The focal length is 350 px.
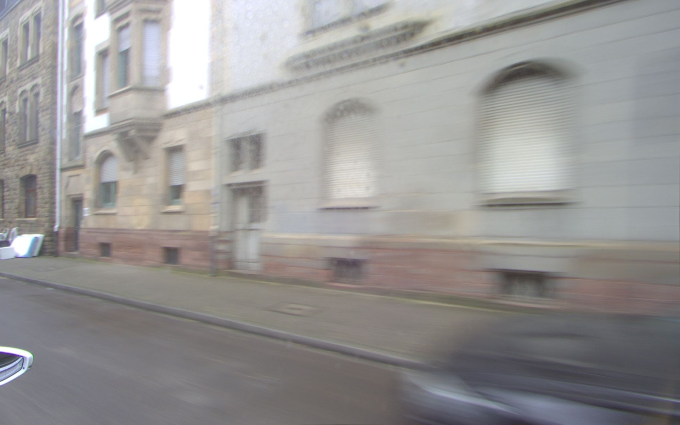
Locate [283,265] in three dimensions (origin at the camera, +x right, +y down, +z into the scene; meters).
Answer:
(-1.34, 1.05, 8.23)

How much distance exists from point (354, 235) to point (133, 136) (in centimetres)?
837

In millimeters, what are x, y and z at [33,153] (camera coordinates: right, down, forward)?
(-14199, -2927, 16095)

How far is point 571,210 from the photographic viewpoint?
5310mm

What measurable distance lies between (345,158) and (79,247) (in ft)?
43.0

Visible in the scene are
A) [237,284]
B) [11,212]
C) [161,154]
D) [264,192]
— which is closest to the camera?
[237,284]

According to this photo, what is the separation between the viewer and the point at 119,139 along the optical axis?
11556mm

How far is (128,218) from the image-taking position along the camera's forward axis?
12.0 m

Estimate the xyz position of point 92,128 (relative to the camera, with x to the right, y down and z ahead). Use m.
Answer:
(-9.69, -3.40, 13.57)

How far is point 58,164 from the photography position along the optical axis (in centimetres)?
1505

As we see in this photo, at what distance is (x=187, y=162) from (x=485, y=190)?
27.3 ft

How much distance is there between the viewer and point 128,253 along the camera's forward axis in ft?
39.0

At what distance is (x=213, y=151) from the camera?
971 cm

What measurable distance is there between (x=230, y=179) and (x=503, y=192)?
21.9ft

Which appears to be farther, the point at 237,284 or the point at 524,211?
the point at 237,284

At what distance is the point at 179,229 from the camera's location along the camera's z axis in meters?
10.5

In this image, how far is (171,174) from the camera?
11.0 m

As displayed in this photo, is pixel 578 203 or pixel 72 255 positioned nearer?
pixel 578 203

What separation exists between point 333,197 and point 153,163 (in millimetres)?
6952

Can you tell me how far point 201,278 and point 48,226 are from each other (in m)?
10.6

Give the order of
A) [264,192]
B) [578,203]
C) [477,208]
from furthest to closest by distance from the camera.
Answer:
[264,192] > [477,208] > [578,203]

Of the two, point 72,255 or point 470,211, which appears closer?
point 470,211

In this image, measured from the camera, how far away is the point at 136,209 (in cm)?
1174
